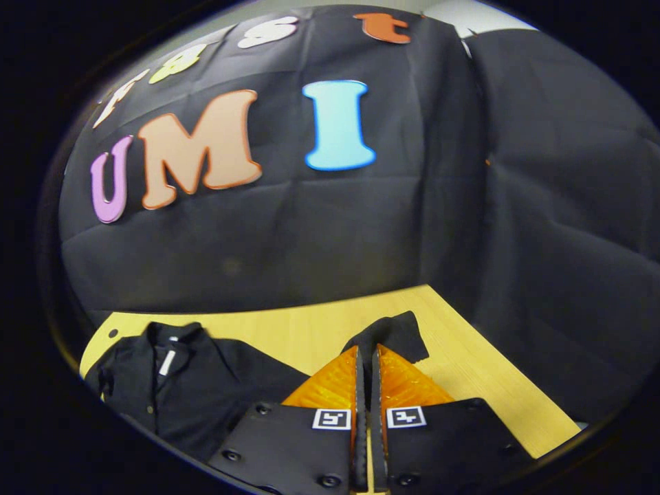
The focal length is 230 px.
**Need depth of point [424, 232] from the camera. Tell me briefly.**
The picture puts point [424, 232] at a depth of 569 millimetres.

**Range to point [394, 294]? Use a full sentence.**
Seen from the camera, point [394, 294] lies at a depth of 524 millimetres.

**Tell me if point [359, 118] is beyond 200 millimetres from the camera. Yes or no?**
Yes.

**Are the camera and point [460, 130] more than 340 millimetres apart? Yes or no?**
Yes.

